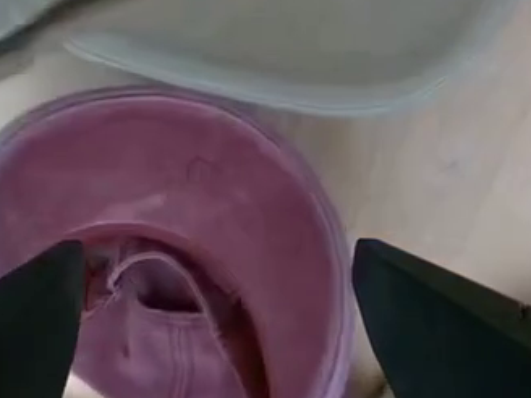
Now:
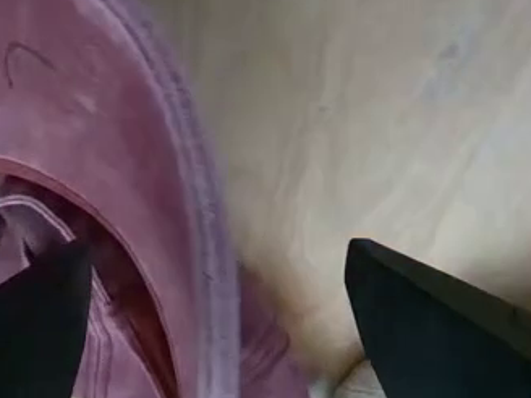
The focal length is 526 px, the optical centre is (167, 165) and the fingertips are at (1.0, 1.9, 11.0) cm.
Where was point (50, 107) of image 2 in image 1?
[207, 196]
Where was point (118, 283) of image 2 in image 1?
[223, 315]
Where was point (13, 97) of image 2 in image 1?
[180, 189]
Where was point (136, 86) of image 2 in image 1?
[291, 189]
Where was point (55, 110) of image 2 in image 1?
[210, 199]
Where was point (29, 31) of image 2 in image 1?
[213, 153]
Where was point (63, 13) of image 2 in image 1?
[244, 147]
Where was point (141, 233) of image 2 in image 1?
[261, 279]
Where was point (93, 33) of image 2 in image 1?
[263, 158]
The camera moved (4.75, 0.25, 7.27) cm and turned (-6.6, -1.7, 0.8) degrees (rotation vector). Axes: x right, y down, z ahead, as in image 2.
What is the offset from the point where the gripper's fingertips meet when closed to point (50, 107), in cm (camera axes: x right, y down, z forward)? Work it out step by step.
Match in image 1: (207, 196)
Lens distortion: small
Without the rotation = (207, 196) rotated by (6.6, 1.7, -0.8) degrees = (223, 135)
Disparity in x = 223 − 50 = 173 px
Pixels from centre = 223 − 167 = 56 px
Depth = (focal length × move right − pixels from centre × move ahead) ÷ disparity = (526 × 4.75 − 56 × 7.27) ÷ 173 = (2498.5 − 407.12) ÷ 173 = 2091.38 ÷ 173 = 12.1 cm
Right of the camera = (x − centre x) × depth ÷ focal length = (50 − 167) × 12.1 ÷ 526 = -2.7 cm
Down from the camera = (y − centre y) × depth ÷ focal length = (107 − 165) × 12.1 ÷ 526 = -1.3 cm
From the fingertips = (right, down, depth) − fingertips = (-2.7, -1.3, 12.1) − (1.0, 1.9, 11.0) = (-3.7, -3.2, 1.1) cm
Would closing now pinch that exact spot? no
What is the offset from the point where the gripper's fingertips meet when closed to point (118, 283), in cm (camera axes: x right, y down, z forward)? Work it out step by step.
Match in image 1: (223, 315)
Lens distortion: small
Without the rotation = (223, 315) rotated by (6.6, 1.7, -0.8) degrees = (239, 251)
Disparity in x = 239 − 118 = 121 px
Pixels from centre = 239 − 167 = 72 px
Depth = (focal length × move right − pixels from centre × move ahead) ÷ disparity = (526 × 4.75 − 72 × 7.27) ÷ 121 = (2498.5 − 523.44) ÷ 121 = 1975.06 ÷ 121 = 16.3 cm
Right of the camera = (x − centre x) × depth ÷ focal length = (118 − 167) × 16.3 ÷ 526 = -1.5 cm
Down from the camera = (y − centre y) × depth ÷ focal length = (283 − 165) × 16.3 ÷ 526 = 3.7 cm
From the fingertips = (right, down, depth) − fingertips = (-1.5, 3.7, 16.3) − (1.0, 1.9, 11.0) = (-2.5, 1.8, 5.3) cm
Would closing now pinch that exact spot? no
